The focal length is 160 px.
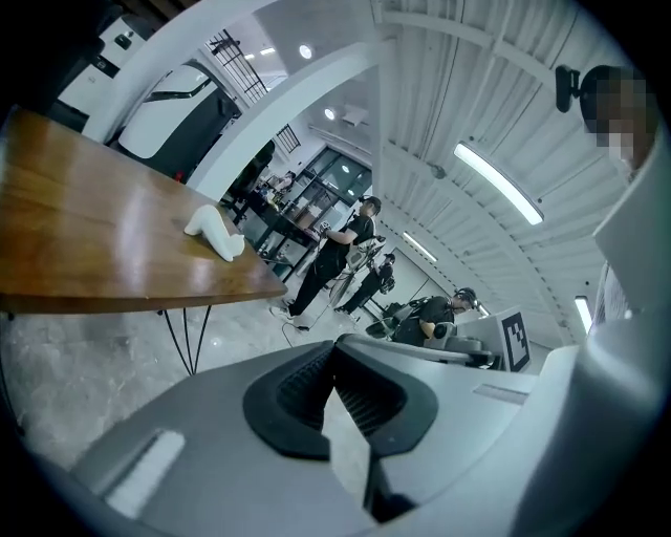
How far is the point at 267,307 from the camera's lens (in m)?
1.586

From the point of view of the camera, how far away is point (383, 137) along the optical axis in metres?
1.972

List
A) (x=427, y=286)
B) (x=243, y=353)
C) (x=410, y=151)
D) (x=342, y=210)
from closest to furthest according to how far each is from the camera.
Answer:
1. (x=243, y=353)
2. (x=410, y=151)
3. (x=427, y=286)
4. (x=342, y=210)

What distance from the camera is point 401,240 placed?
171.06 inches

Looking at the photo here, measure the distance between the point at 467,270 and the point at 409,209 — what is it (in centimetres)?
219.8

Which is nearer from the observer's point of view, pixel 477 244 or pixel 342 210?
pixel 477 244

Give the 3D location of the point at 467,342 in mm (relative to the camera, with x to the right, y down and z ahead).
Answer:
(117, 68, 108)

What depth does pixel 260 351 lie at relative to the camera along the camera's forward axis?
1067 mm

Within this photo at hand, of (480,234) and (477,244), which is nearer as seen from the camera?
(480,234)

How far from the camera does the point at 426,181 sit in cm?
235.7

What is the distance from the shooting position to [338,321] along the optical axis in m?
2.715

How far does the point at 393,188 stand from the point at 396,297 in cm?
290.1

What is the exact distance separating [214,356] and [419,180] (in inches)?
139.15

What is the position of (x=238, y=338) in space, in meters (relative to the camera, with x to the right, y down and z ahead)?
(-0.715, 0.537, 1.009)

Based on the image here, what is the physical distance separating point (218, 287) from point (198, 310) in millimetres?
1020

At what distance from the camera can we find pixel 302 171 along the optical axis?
21.532 feet

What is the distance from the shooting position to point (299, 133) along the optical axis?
617.6 centimetres

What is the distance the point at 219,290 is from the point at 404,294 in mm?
4641

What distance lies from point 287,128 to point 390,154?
20.598 ft

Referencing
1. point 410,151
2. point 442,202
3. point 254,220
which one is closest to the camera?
point 254,220

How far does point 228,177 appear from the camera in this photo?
91.5 cm

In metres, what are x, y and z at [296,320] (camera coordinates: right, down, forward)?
(-0.462, 0.649, 1.801)

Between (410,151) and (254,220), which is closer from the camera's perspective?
(254,220)
